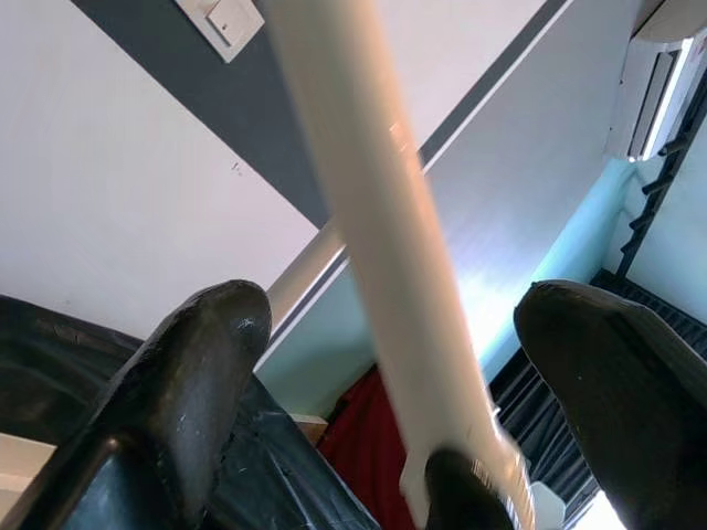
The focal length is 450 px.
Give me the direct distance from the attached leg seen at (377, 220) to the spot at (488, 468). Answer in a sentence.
They're about 49 mm apart.

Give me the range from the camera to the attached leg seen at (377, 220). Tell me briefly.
Around 91 mm.

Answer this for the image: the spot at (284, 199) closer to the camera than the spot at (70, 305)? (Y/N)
N

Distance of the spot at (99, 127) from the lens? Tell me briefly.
Approximately 489 mm.

